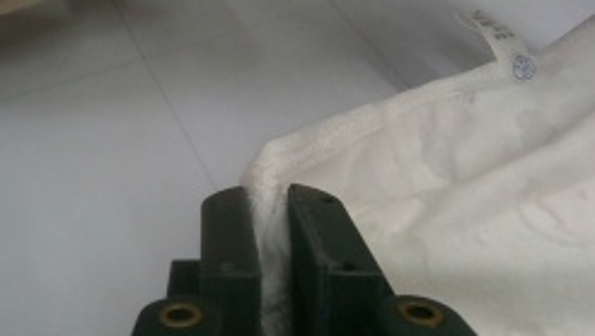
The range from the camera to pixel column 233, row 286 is 7.7 cm.
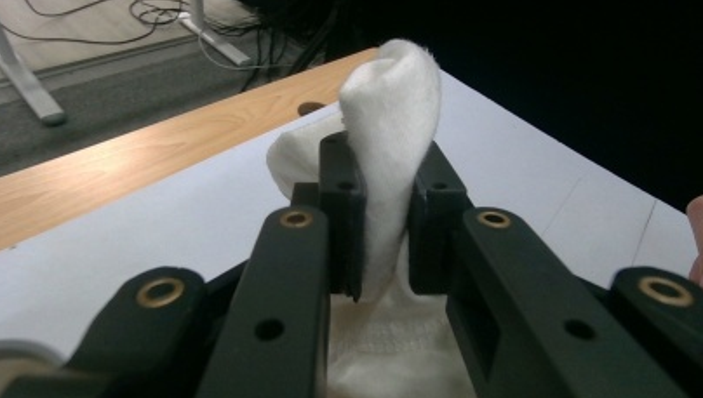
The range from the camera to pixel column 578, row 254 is 41.1 cm.
